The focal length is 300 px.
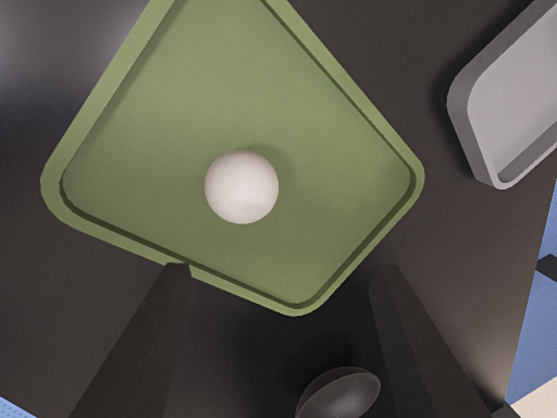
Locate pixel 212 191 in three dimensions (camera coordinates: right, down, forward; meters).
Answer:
(-0.035, -0.010, 0.159)

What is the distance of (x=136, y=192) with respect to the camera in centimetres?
17.8

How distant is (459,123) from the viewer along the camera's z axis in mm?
230

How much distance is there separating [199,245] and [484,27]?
249mm

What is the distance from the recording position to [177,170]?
18.0 cm

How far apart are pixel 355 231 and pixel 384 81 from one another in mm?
116

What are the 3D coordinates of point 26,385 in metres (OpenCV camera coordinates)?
(-0.181, 0.127, 0.216)

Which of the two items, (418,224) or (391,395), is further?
(391,395)

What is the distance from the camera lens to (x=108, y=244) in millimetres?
190

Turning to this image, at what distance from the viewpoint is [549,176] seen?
31.3cm

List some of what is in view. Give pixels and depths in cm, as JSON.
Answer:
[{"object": "bowl", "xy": [339, 394], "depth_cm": 36.2}, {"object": "ball", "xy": [240, 186], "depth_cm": 15.4}, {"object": "tray", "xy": [211, 108], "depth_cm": 17.1}]

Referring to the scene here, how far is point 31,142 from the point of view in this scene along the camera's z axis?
153 millimetres

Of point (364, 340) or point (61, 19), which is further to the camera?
point (364, 340)

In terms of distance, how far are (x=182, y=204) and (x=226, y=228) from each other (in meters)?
0.04

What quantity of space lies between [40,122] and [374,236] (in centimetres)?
23.4

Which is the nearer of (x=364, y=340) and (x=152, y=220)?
(x=152, y=220)

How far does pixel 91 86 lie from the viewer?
15.1cm

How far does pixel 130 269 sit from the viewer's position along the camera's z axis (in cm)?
20.2
